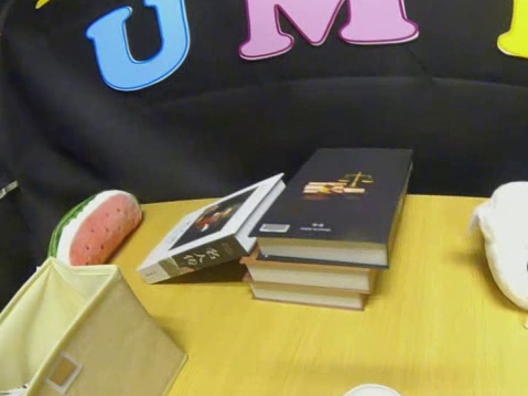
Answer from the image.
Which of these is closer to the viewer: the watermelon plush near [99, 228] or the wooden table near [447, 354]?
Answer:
wooden table
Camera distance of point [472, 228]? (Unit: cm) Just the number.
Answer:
52.8
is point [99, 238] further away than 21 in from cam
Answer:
Yes.
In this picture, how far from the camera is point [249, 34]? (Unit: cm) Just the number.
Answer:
71.7
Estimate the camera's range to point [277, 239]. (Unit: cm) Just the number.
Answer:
43.1
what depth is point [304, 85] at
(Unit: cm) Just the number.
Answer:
74.5
